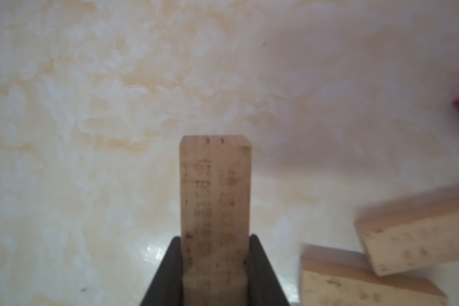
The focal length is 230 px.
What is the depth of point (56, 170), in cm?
20.4
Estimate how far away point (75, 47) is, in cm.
20.3
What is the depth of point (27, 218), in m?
0.21
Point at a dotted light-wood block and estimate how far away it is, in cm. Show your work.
Pixel: (215, 158)
Endpoints: (181, 228), (248, 228)
Span in the image = 248 - 181 = 67 px
Real span ≈ 2.3 cm
Distance = focal length · real span / span in the image = 230 · 2.3 / 67 = 7.9 cm
